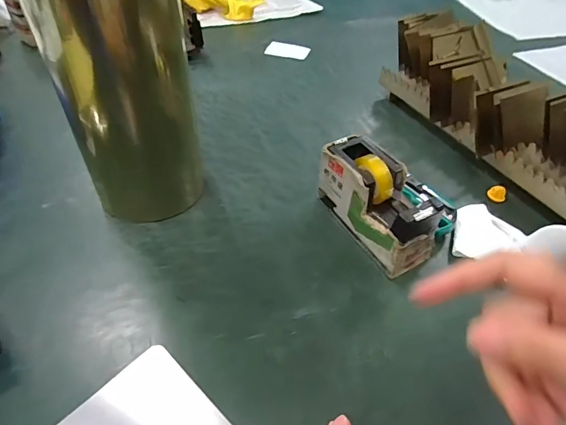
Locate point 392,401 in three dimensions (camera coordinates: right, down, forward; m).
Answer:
(0.090, 0.155, 0.319)

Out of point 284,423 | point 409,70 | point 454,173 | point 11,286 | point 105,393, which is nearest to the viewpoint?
point 284,423

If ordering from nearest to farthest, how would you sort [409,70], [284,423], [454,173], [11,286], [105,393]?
[284,423]
[11,286]
[454,173]
[409,70]
[105,393]

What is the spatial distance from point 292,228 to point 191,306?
138 mm

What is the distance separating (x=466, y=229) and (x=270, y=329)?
0.243 m

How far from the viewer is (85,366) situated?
0.319 meters

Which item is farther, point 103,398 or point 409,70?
point 103,398

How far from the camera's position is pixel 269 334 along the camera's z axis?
1.143ft

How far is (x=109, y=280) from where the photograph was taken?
14.81 inches

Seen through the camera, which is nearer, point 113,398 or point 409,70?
point 409,70

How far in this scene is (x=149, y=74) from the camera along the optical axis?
0.348m

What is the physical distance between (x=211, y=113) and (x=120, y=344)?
37.0cm

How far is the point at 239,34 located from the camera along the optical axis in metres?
0.763

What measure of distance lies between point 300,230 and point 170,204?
0.150m

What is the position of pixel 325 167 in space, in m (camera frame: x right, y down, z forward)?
(0.046, -0.050, 0.429)

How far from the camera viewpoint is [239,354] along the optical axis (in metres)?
0.338

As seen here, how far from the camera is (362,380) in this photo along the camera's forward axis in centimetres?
32.7

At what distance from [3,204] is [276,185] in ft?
1.030

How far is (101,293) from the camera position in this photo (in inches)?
14.39

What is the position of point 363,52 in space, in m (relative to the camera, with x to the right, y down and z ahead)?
(0.155, -0.307, 0.750)

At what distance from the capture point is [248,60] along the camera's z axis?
2.334 ft

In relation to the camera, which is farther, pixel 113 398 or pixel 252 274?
pixel 113 398

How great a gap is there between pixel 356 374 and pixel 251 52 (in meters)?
0.602
